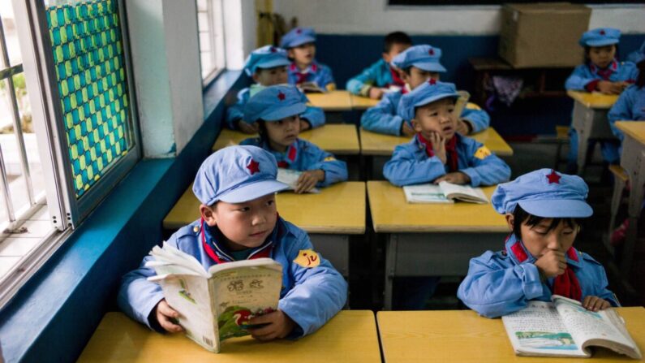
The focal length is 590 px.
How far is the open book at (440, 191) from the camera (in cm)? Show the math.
Edges: (404, 192), (484, 192)
Actual span: about 35.0 cm
Span in the image = 484 - 404 = 80 px
Distance = focal length * actual span / span in the image = 590 * 35.0 / 80 = 258.1 cm
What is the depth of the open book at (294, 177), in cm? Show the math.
Edges: (278, 168), (318, 191)
Actual span: about 21.5 cm
Span in the image = sqrt((318 - 278)^2 + (191 - 168)^2) = 46 px
Distance = focal length * actual span / span in the image = 590 * 21.5 / 46 = 275.8 cm
